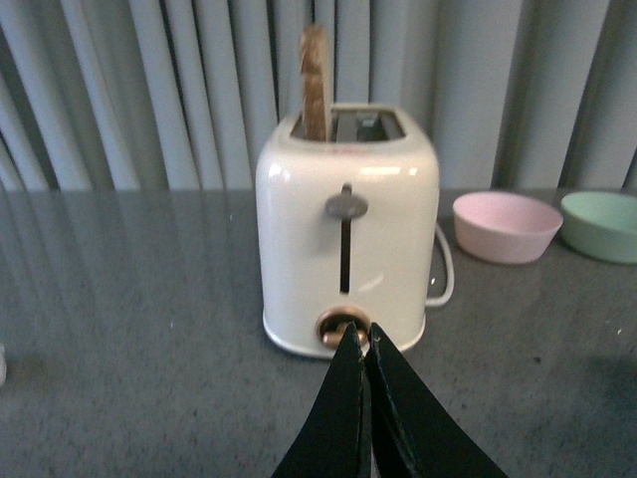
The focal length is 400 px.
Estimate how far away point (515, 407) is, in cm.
26.9
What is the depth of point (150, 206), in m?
0.59
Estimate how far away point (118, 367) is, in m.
0.31
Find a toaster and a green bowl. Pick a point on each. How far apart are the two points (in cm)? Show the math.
Toaster: pixel (348, 204), depth ≈ 21.8 cm
Green bowl: pixel (602, 241), depth ≈ 42.4 cm
Gap in the image plane ≈ 29.0 cm
Depth gap = 42.4 - 21.8 = 20.6 cm
Distance = √(gap in the image plane² + depth gap²) = √(29.0² + 20.6²) = 35.6 cm
